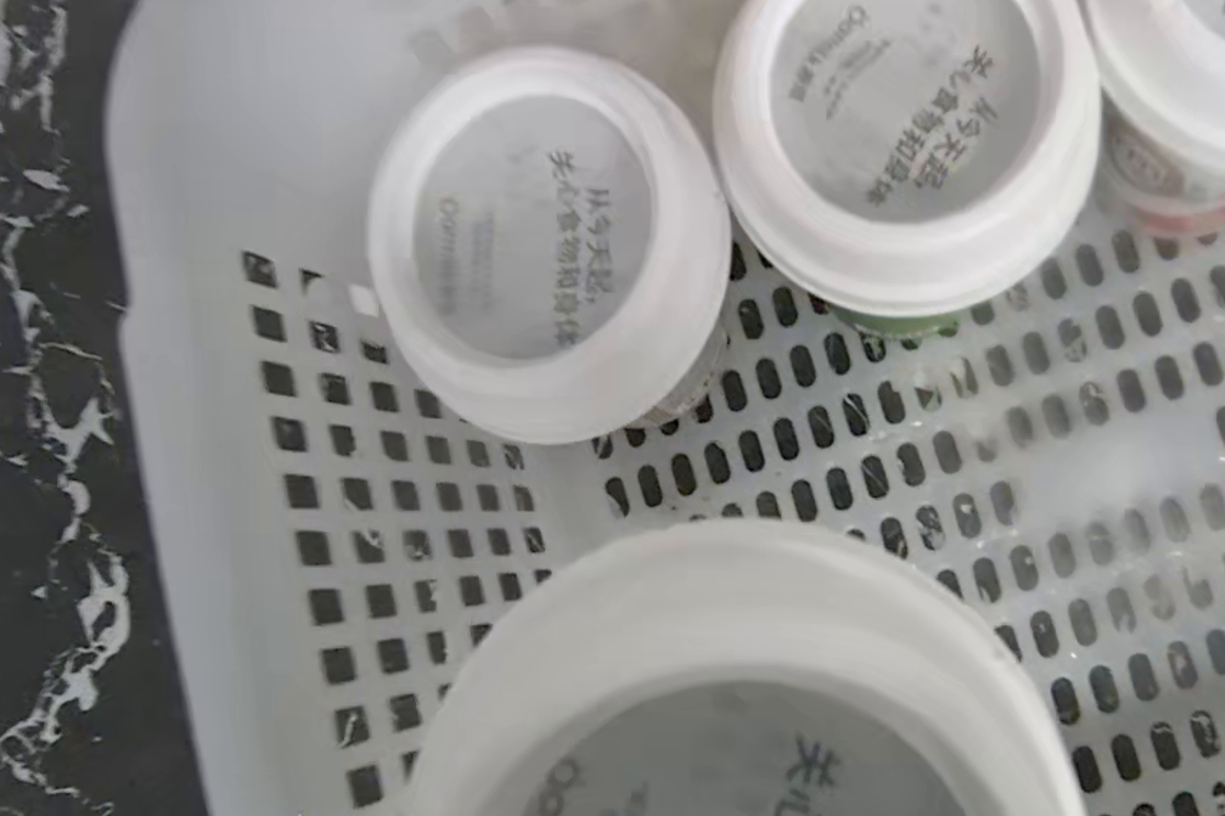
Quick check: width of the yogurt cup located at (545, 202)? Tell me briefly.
Just about 6.7 centimeters.
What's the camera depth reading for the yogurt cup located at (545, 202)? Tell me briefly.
Maybe 18.8 centimeters.
